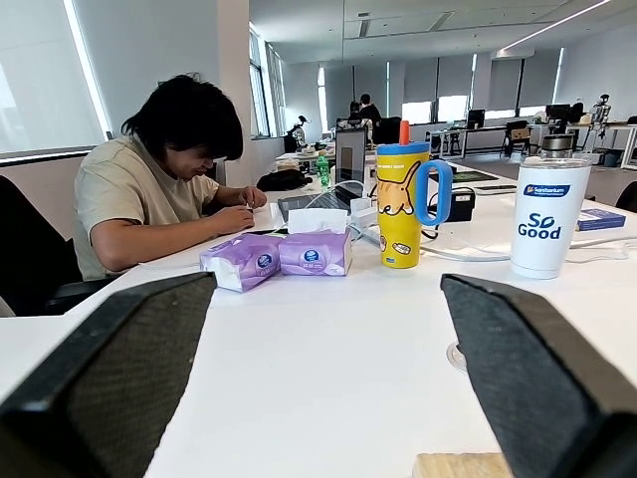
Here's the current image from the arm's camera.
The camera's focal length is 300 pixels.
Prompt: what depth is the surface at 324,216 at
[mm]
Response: 541 millimetres.

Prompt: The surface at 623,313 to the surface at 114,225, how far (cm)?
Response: 87.5 centimetres.

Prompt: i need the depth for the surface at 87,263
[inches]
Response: 31.6 inches.

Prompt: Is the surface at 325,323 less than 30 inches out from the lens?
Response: Yep.

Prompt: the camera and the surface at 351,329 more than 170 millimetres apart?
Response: Yep.

